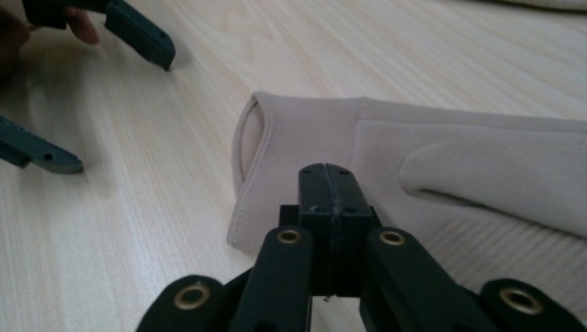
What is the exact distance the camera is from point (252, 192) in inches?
4.67

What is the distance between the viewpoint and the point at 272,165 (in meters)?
0.130

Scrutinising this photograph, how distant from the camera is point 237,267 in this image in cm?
11.2

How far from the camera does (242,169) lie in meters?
0.146

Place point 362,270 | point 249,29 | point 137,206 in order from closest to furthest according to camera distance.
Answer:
point 362,270
point 137,206
point 249,29

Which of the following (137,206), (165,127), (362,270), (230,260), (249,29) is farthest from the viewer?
(249,29)

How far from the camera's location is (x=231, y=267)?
0.113 metres

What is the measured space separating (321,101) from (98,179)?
0.124m

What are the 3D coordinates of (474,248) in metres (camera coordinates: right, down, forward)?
(0.057, 0.026, 0.094)

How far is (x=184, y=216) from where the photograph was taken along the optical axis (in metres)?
0.139

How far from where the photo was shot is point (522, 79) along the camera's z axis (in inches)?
6.23

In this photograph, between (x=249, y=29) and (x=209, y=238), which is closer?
(x=209, y=238)

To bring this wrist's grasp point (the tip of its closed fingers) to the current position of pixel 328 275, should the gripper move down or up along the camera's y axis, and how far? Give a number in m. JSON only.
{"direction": "down", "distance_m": 0.021}

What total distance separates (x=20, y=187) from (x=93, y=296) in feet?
0.273

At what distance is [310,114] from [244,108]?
4.2cm

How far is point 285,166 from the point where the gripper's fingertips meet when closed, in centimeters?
2.2

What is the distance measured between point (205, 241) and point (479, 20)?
20.5cm

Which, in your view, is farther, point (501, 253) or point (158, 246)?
point (158, 246)

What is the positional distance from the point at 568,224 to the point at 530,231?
10mm

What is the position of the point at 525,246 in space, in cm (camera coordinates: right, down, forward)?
(7.2, 2.5, 9.3)

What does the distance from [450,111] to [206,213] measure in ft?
0.412

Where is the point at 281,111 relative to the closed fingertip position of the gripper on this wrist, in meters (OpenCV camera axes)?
(-0.015, -0.034, 0.042)

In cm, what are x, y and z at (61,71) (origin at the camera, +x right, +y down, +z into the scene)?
(-16.2, -6.6, 21.0)

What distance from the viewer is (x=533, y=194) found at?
102 millimetres

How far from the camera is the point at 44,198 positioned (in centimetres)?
15.3

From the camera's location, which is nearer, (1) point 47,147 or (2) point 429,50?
(1) point 47,147

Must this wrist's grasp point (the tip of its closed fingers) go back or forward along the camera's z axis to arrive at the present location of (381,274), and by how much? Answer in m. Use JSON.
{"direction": "back", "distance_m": 0.051}
